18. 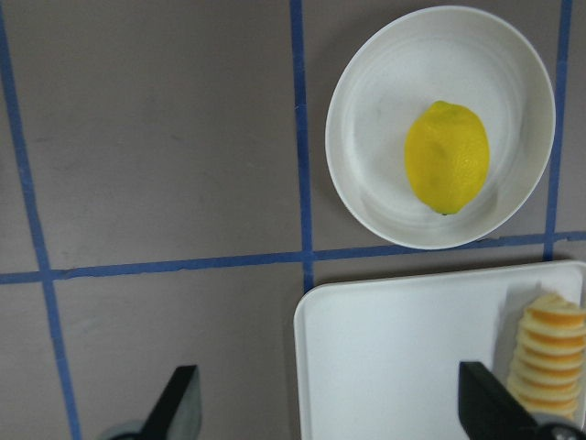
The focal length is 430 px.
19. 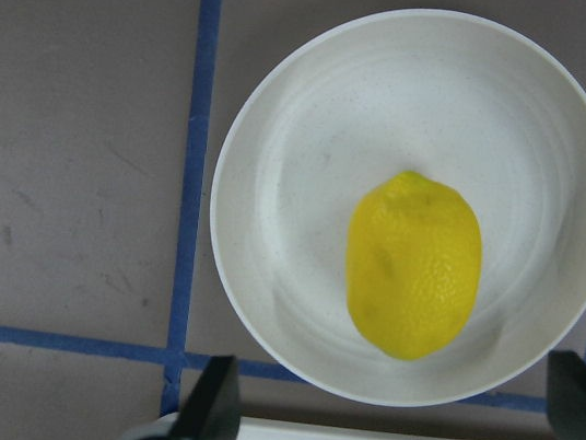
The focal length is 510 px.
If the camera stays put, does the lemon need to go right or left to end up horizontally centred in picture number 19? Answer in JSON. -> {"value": "left"}
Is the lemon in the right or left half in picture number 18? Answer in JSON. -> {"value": "right"}
